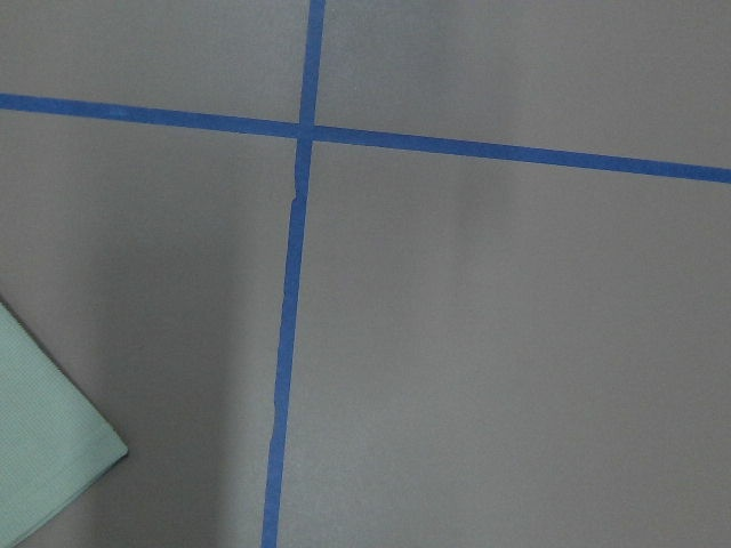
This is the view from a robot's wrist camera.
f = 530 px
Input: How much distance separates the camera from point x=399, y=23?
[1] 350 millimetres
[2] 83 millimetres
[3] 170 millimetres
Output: 1
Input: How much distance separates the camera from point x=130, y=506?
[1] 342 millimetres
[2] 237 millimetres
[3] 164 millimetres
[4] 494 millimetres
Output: 1
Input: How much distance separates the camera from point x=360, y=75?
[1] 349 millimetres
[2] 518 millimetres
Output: 1
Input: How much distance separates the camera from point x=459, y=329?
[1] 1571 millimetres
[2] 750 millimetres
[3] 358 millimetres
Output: 3
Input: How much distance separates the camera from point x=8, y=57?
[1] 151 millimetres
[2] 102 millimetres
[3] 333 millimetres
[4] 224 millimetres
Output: 3
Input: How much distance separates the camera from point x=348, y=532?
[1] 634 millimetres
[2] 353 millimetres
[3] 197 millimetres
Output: 2
